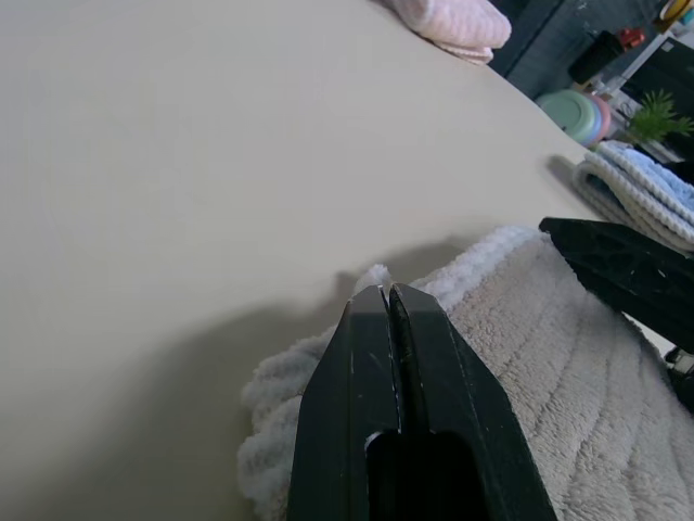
### Need the farther of pixel (220, 353) and pixel (630, 30) from the camera.
Pixel (630, 30) is deeper.

### Along the viewing direction, how far away is pixel (668, 197)?
Close to 0.346 m.

### Does the camera see pixel (601, 410) at a greater distance than pixel (257, 410)? Yes or no?
yes

### Identify the one closer to the camera: pixel (547, 342) or pixel (662, 192).
Pixel (547, 342).

